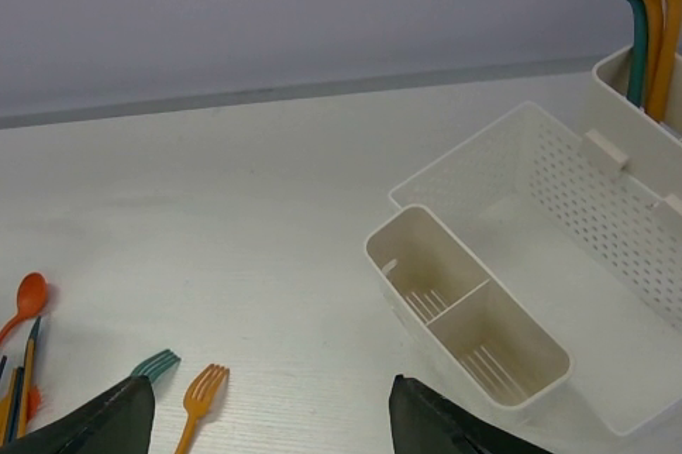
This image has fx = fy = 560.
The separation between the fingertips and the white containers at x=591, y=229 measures 34.4 cm.
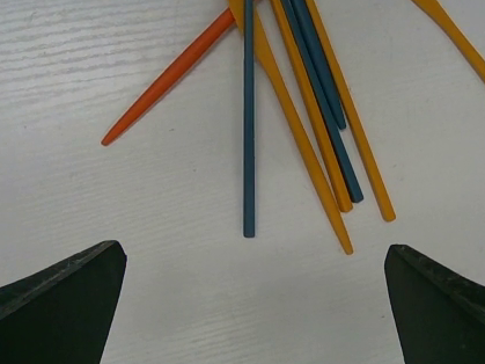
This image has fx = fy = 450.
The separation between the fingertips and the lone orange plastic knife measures 21.9 cm.
